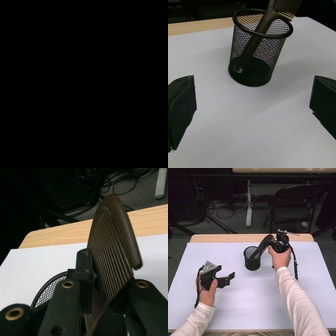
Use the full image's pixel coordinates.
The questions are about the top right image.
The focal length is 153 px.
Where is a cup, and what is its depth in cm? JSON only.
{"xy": [257, 49], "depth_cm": 21.2}
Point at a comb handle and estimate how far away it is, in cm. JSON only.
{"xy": [254, 38], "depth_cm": 20.2}
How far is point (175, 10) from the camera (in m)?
1.875
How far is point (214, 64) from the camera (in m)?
0.291
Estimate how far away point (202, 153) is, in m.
0.175
